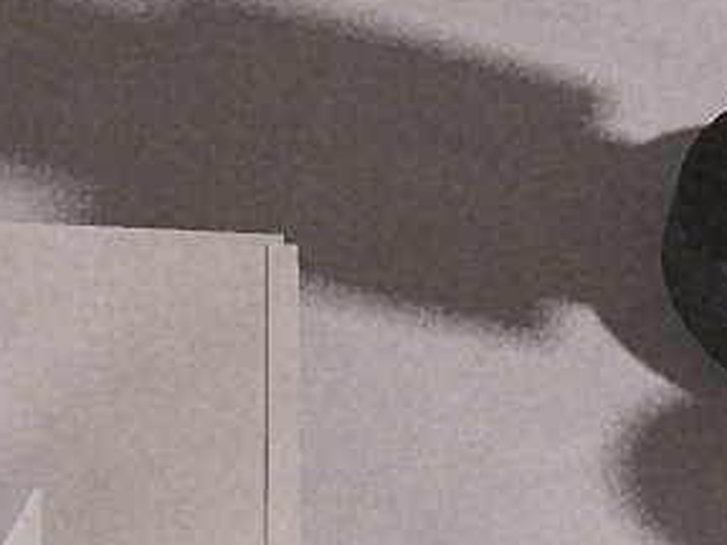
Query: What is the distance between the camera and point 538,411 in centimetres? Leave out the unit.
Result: 75.9
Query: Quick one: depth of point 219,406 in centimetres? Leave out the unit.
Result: 52.4
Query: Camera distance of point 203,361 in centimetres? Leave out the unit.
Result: 53.3
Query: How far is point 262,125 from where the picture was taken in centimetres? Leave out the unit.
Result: 83.2
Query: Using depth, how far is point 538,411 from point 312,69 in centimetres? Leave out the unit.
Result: 16.6
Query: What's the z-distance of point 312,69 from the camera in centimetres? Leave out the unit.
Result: 85.3
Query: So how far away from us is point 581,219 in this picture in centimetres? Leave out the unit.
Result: 81.7
